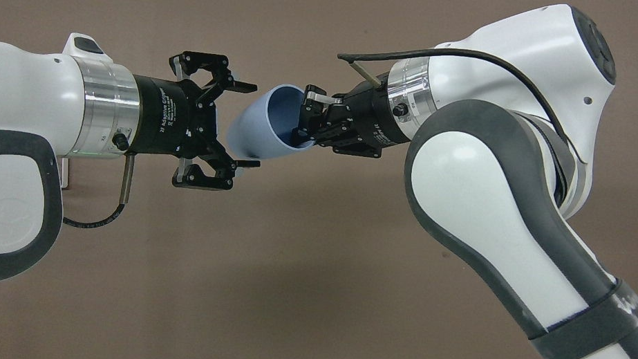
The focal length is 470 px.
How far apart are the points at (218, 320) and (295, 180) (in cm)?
27.7
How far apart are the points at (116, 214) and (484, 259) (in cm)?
74.7
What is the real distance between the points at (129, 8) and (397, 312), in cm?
74.0
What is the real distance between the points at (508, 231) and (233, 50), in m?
0.71
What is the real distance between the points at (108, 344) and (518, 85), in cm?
81.3
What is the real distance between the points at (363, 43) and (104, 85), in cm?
54.8
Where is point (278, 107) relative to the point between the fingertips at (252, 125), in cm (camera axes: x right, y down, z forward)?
2.9, -2.3, 1.7
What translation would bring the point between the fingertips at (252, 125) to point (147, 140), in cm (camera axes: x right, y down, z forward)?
-6.5, 2.1, -13.9
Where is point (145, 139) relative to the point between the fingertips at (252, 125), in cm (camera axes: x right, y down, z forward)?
-6.6, 2.0, -14.1
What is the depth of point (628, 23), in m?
0.88
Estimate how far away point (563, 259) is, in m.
0.28
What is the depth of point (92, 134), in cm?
38.8
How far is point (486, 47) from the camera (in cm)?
37.9
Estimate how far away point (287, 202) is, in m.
0.85
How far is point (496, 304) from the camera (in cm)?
83.3
